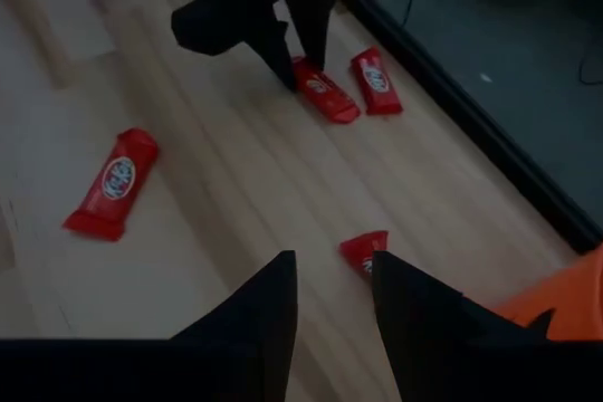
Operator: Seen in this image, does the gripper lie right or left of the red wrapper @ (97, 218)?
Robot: right
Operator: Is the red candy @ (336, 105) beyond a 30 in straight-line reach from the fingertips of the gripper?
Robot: Nope
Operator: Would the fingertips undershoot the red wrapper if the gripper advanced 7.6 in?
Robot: Nope
